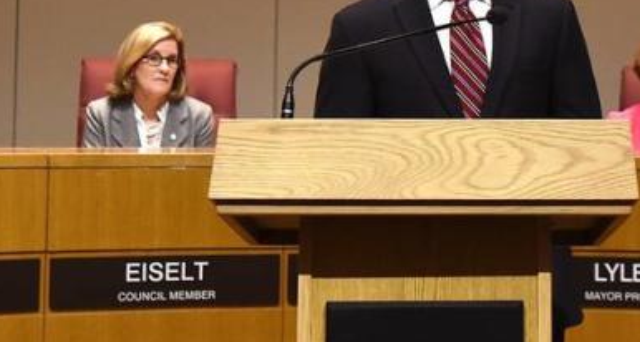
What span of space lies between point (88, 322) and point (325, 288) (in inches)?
53.4

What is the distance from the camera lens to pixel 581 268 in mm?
3386

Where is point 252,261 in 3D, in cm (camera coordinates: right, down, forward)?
(-16, 21, 339)

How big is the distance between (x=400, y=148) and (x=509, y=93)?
70 cm

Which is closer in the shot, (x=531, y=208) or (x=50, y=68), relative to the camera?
(x=531, y=208)

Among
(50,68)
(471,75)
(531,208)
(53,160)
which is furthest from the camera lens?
(50,68)

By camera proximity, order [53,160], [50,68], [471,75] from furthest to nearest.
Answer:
[50,68]
[53,160]
[471,75]

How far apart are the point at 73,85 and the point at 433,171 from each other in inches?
171

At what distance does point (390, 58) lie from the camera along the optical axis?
8.53ft

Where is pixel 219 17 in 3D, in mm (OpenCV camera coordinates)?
(-422, -653, 6082)

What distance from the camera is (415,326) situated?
2049 mm

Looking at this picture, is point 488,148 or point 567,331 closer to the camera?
point 488,148

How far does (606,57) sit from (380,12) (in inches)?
138

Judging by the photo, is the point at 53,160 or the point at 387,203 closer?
the point at 387,203

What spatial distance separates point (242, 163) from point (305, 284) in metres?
0.24

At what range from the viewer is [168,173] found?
11.0 ft

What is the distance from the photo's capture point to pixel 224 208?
1.92 meters

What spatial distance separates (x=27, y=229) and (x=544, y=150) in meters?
1.68

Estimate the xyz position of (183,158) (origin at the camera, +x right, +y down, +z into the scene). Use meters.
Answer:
(-0.32, -0.03, 3.36)

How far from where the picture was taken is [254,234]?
2.24 metres

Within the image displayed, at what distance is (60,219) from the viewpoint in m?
3.31

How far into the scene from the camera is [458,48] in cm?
261

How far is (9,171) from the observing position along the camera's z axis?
129 inches
